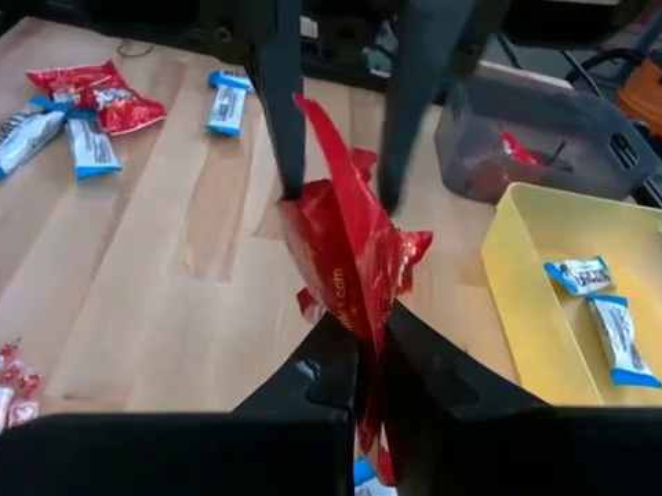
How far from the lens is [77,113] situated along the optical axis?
37.5cm

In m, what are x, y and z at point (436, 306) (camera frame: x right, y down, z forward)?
(0.081, 0.045, 0.346)

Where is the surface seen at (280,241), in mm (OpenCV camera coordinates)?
(-39, -5, 353)

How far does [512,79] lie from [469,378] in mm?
549

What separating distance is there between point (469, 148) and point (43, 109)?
37.6 cm

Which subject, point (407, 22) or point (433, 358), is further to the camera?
point (407, 22)

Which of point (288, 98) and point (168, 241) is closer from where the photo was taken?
point (288, 98)

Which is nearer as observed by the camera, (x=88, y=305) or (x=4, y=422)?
(x=4, y=422)

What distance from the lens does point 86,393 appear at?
0.243 metres

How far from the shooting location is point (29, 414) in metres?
0.222

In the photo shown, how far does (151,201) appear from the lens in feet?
1.146

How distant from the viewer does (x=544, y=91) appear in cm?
52.6

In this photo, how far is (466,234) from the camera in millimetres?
412

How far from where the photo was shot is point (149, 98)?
44.1 centimetres

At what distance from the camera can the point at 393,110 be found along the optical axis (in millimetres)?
112

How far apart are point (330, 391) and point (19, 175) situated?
0.368 metres

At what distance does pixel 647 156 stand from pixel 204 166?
42.5 cm
